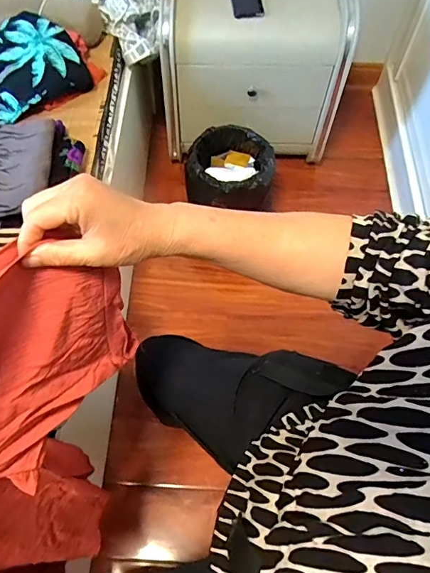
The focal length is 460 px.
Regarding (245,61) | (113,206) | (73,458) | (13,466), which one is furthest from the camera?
(245,61)

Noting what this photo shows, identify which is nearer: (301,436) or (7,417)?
(7,417)

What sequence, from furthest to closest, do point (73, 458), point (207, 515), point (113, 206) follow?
point (207, 515)
point (73, 458)
point (113, 206)

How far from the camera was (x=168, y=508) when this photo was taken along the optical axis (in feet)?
3.291

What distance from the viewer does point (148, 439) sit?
3.588ft

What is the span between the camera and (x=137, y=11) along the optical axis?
1174mm

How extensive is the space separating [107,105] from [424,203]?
42.32 inches

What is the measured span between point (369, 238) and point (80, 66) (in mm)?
903

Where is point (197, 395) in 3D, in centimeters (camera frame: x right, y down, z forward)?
(-2.6, 16.1, 66.4)

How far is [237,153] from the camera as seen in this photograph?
1222 mm

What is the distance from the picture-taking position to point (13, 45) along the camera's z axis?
1.033 metres

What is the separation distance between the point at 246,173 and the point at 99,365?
2.818 ft

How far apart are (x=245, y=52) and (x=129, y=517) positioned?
48.29 inches

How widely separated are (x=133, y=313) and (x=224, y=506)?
79.1 centimetres

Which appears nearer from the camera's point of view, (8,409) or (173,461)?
(8,409)

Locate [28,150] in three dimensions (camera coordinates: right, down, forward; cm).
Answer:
(-35.3, -25.9, 85.3)

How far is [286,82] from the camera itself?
4.214 ft

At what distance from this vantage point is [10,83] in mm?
1008

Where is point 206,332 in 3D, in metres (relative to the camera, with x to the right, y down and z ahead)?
(-0.024, 0.124, 1.217)

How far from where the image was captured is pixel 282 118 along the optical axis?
134.8 centimetres

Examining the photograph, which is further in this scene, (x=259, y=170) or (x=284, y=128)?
(x=284, y=128)

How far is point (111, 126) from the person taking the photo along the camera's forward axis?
1.053 meters

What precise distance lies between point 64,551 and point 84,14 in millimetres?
1160
